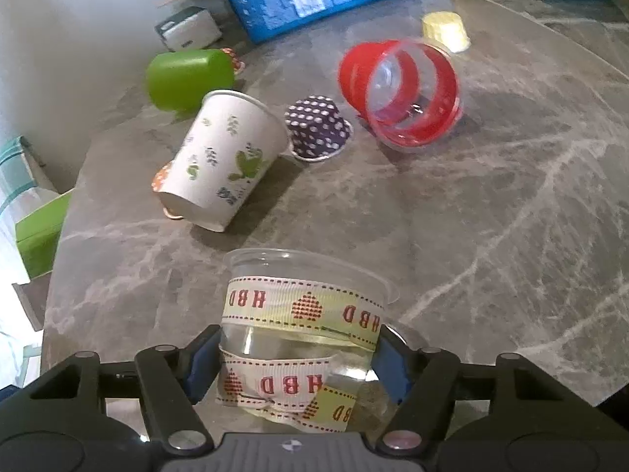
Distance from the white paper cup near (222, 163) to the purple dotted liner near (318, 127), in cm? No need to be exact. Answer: 7 centimeters
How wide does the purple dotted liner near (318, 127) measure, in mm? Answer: 43 millimeters
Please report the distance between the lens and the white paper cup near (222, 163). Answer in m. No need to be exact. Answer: 0.23 meters
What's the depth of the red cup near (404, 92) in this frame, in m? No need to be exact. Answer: 0.25 meters
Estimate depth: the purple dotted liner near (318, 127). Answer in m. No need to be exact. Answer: 0.25 meters
